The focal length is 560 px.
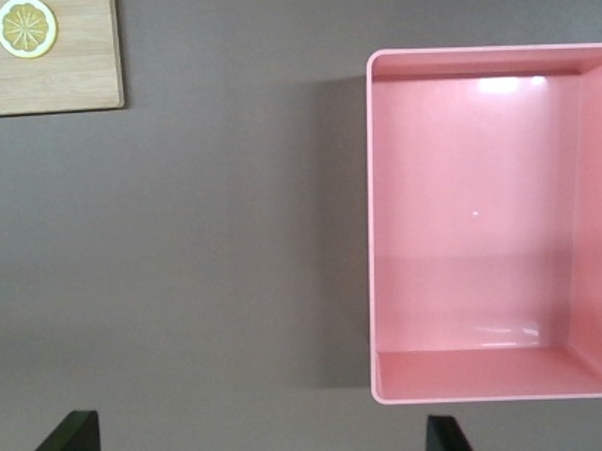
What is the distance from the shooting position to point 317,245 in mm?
602

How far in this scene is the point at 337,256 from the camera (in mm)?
603

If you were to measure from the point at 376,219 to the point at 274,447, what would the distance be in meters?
0.29

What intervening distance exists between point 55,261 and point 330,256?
0.30m

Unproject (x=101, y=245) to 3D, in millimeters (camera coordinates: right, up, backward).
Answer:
(-217, -22, -604)

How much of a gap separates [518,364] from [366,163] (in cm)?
26.6

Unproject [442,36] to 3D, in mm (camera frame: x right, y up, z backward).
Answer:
(144, 194, -564)

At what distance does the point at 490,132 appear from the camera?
0.58 meters

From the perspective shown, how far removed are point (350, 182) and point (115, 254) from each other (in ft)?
0.88

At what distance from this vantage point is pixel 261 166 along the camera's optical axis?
0.59 m

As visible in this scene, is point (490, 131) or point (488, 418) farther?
point (488, 418)

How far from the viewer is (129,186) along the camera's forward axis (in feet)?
1.95

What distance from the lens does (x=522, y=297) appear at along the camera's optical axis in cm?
60.9

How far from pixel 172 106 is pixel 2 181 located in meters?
0.20

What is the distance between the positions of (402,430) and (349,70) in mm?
406

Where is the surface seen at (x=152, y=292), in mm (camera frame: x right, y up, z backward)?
(-163, -74, -612)

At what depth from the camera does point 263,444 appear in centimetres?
64.0

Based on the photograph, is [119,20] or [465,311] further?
[465,311]

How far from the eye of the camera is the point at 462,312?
2.012ft

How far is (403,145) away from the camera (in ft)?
1.92
